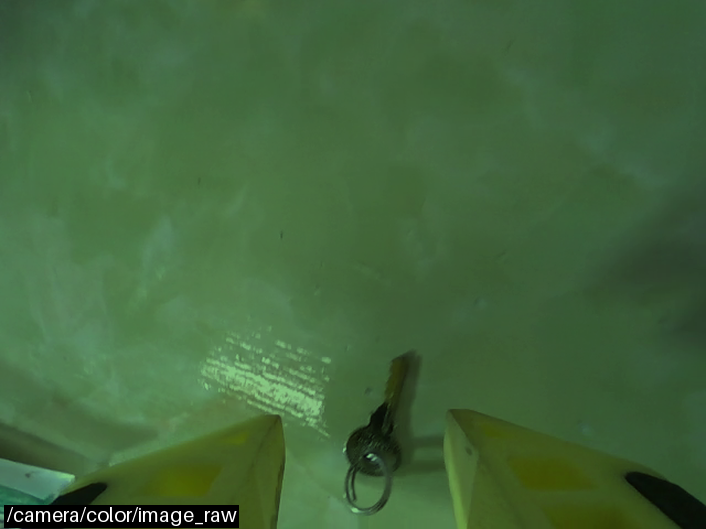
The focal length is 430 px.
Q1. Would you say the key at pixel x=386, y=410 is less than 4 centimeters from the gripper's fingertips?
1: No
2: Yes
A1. 2

